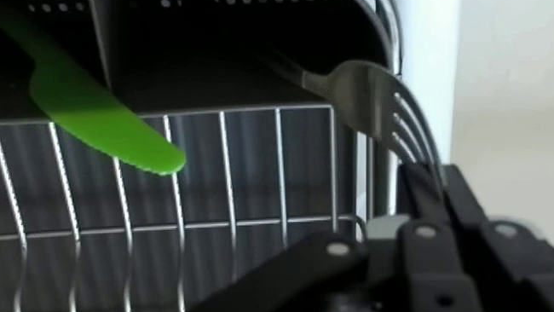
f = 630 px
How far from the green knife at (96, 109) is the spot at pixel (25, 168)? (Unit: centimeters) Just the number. 15.7
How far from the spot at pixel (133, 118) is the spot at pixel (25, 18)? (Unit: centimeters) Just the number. 7.9
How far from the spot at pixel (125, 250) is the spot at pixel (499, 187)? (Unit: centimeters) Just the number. 39.6
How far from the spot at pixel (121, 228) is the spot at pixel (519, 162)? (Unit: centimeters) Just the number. 40.9
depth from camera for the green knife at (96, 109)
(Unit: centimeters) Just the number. 22.7
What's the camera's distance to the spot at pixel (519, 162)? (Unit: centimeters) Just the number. 61.1
